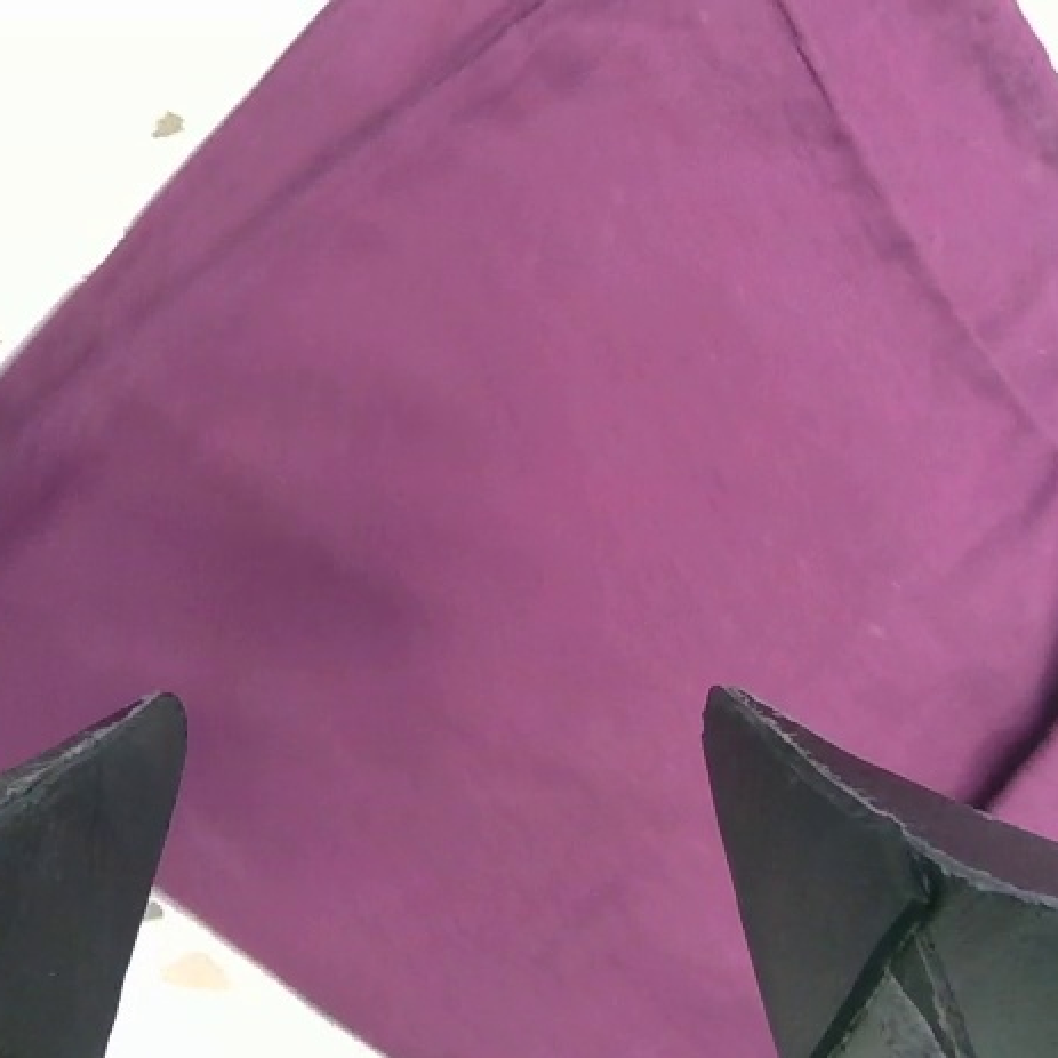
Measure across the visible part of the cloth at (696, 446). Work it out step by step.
True size ≈ 33.6 cm
Endpoints: (249, 948), (1043, 58)
Size in pixels = √((1043 − 249)² + (948 − 58)²) = 1193 px
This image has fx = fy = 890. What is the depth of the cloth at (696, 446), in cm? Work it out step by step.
Depth = focal length × true size / size in pixels = 890 × 33.6 / 1193 = 25.1 cm
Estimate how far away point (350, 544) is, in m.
0.221
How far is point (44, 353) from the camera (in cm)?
19.6
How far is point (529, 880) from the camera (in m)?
0.251
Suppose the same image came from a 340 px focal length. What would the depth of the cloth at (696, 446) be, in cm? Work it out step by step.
Depth = focal length × true size / size in pixels = 340 × 33.6 / 1193 = 9.6 cm
